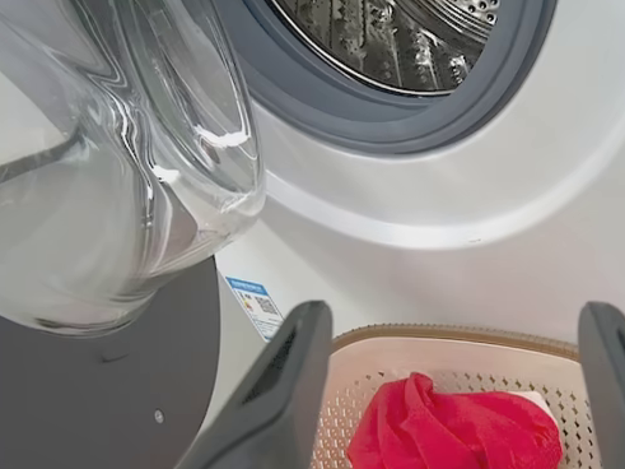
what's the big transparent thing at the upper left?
glass door of the washing machine
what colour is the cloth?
bright red
Depth check: which is nearer the camera, the basket near (435, 360) or the spot at pixel (567, 281)? Answer in a sentence.
The basket near (435, 360) and the spot at pixel (567, 281) differ in depth, and the closer of them is the spot at pixel (567, 281).
dist the spot at pixel (539, 468) to the basket near (435, 360)? Answer in a sentence.
A string stretched from the spot at pixel (539, 468) to the basket near (435, 360) would measure 0.154 m.
For this photo, is the spot at pixel (313, 230) or the spot at pixel (460, 204) closer to the camera? Answer in a sentence.
Looking at the spot at pixel (313, 230) and the spot at pixel (460, 204), the camera sits closer to the spot at pixel (460, 204).
Find the distance between the spot at pixel (313, 230) and the spot at pixel (460, 204). Answer in a sentence.
A straight line from the spot at pixel (313, 230) to the spot at pixel (460, 204) would be 0.164 m long.
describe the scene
The camera looks at the front of a white washing machine with its round glass door open and the metal drum showing. Below it is a pale perforated basket with a red cloth in it. Two grey gripper fingers reach in from the bottom, one on each side of the cloth.
